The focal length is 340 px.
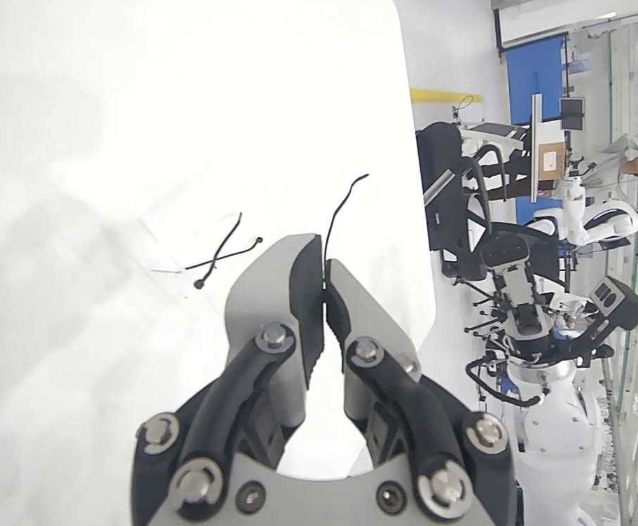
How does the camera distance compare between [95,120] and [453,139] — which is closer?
[95,120]

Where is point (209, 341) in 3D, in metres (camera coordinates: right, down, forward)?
(-0.082, 0.059, 0.251)

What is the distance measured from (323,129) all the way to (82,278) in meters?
0.28

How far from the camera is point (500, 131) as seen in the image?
7.621ft

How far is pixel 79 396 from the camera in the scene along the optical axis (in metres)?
0.18

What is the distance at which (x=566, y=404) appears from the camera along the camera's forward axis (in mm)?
403

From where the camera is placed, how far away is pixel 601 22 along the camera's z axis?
3.79 metres

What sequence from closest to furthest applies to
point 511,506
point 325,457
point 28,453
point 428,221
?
1. point 511,506
2. point 28,453
3. point 325,457
4. point 428,221

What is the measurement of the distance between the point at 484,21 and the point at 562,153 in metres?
3.08

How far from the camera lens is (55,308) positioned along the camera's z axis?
173 millimetres

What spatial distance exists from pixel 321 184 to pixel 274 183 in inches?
3.05

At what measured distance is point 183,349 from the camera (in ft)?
0.77

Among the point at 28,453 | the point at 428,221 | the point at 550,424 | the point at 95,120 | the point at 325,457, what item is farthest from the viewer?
the point at 428,221

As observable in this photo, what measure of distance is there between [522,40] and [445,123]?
14.833 ft

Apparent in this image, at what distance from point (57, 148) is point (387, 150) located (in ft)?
1.41

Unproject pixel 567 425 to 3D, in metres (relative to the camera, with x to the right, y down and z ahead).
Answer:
(0.314, 0.207, 0.405)

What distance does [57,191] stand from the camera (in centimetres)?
17.2

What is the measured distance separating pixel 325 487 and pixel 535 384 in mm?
469

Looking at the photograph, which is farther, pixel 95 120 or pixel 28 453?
pixel 95 120

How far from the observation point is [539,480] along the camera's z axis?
43.2cm

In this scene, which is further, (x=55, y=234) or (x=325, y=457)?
(x=325, y=457)

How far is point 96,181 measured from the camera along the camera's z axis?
0.19 metres

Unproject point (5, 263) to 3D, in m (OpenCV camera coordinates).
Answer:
(-0.151, 0.000, 0.156)
